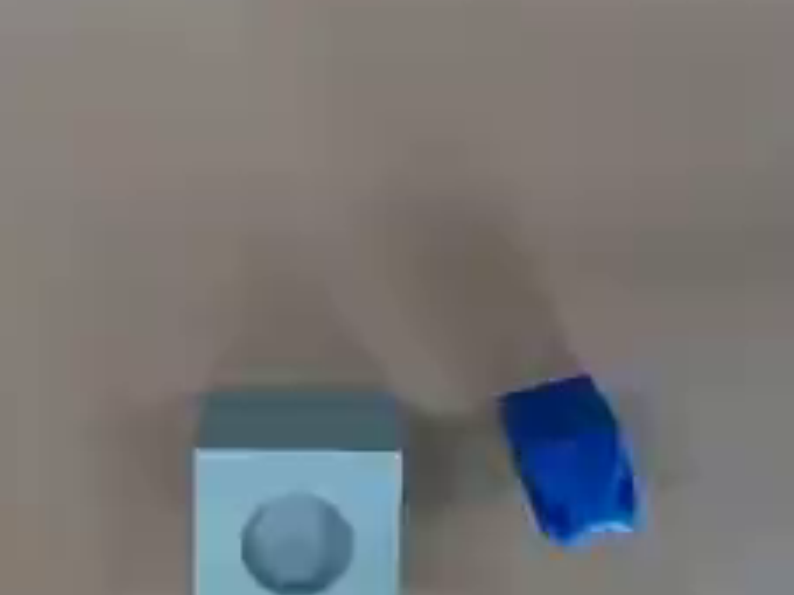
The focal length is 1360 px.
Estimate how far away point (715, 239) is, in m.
0.646
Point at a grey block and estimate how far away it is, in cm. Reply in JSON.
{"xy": [302, 467], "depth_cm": 58.8}
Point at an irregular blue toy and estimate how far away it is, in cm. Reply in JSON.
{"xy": [564, 432], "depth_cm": 61.4}
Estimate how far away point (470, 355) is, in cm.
65.8
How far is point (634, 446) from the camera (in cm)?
66.7
